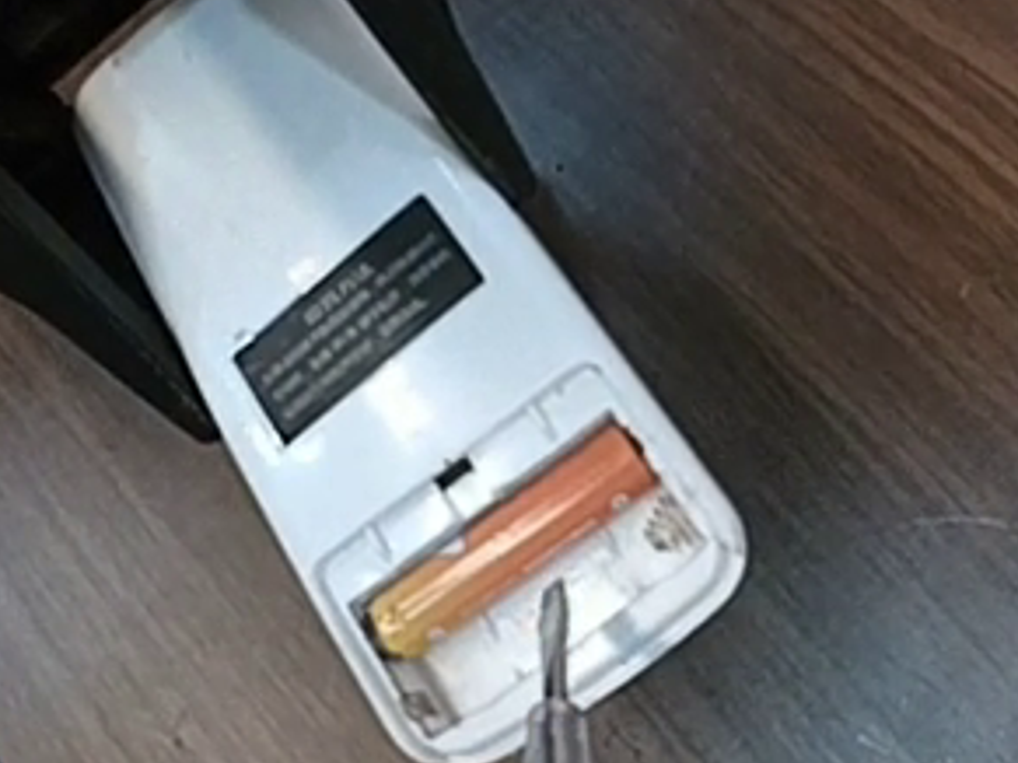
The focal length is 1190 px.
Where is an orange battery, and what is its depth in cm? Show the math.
Position in the image: (603, 481)
Edges: (376, 639), (638, 452)
Apparent span = sqrt((638 - 376)^2 + (639 - 452)^2) = 322 px
Physical span ≈ 4.3 cm
Depth = focal length * physical span / apparent span = 1190 * 4.3 / 322 = 15.9 cm
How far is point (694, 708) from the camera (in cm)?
20.5
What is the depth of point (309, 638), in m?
0.219
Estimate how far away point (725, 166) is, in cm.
24.2
